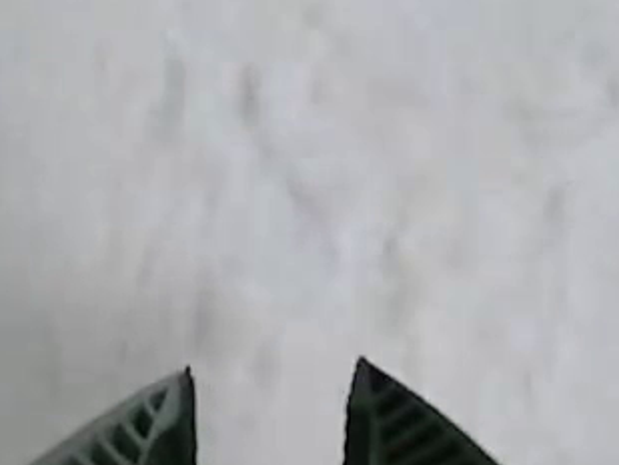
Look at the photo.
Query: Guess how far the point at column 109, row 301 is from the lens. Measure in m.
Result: 0.181 m
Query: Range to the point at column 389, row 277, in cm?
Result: 17.8 cm
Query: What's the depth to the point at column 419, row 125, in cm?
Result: 18.4 cm
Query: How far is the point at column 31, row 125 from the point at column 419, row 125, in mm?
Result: 82 mm
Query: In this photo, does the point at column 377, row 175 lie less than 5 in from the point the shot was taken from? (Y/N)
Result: N
